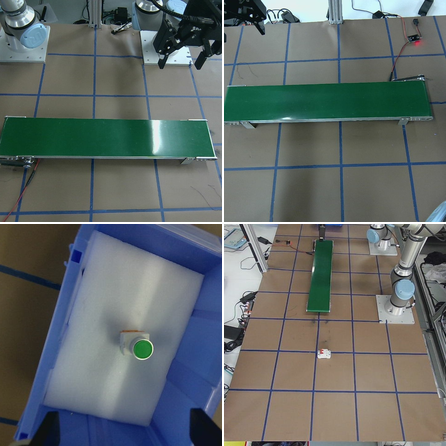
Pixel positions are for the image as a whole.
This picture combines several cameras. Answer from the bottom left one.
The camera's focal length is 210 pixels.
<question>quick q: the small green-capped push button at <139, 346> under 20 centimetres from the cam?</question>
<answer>no</answer>
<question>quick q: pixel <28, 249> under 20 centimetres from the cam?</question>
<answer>no</answer>
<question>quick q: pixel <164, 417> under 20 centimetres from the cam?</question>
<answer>no</answer>
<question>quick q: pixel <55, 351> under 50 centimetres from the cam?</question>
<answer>yes</answer>
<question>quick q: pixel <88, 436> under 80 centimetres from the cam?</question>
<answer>yes</answer>
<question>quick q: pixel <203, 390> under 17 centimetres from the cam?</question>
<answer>no</answer>
